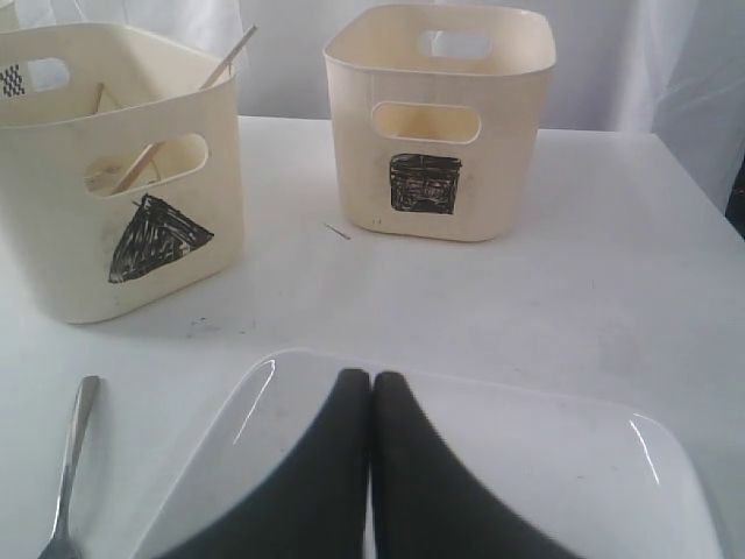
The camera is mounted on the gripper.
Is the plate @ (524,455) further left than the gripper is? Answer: no
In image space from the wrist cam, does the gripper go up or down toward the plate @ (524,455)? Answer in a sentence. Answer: As shown by the wrist cam, the gripper reaches the plate @ (524,455) in aim by moving down.
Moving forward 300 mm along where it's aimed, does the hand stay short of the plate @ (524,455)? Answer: no
